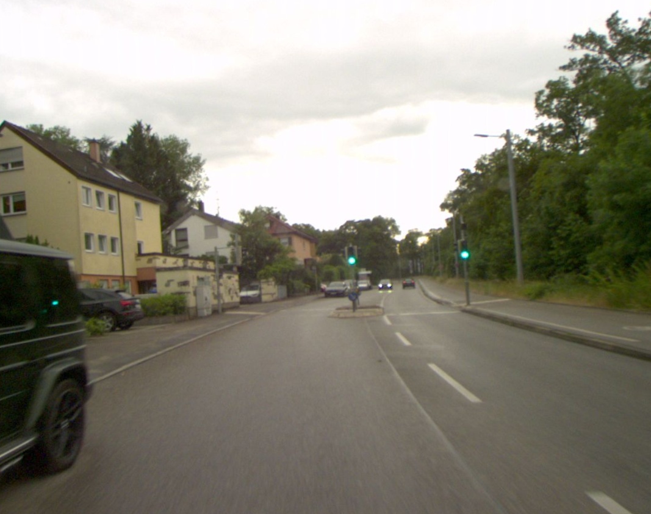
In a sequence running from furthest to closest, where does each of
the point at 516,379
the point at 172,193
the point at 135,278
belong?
1. the point at 172,193
2. the point at 135,278
3. the point at 516,379

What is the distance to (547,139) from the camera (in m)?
62.1

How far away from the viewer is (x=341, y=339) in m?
15.1

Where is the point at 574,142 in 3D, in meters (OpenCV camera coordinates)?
(20.70, -9.51, 48.79)

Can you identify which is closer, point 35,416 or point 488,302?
point 35,416

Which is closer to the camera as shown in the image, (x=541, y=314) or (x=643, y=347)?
(x=643, y=347)

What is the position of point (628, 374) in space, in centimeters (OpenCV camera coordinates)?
(462, 183, 882)

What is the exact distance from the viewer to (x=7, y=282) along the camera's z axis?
4.08 metres

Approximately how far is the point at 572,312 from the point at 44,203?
2719cm

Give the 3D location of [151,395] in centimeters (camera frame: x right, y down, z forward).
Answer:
(-273, 214, 833)

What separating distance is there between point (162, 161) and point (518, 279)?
5674 cm

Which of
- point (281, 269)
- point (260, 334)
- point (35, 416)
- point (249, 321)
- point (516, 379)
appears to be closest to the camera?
point (35, 416)

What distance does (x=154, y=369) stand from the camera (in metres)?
10.9

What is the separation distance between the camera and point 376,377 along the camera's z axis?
30.1ft

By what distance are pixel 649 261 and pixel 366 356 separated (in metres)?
12.7

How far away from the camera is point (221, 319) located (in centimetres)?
2467

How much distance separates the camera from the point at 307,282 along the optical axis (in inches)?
2383

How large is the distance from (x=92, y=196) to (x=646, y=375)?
2983cm

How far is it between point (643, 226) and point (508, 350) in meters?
10.3

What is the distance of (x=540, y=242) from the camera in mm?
31228

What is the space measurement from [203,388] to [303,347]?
5048mm

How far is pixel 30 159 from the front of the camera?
3081 centimetres

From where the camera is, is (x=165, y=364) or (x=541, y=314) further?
(x=541, y=314)
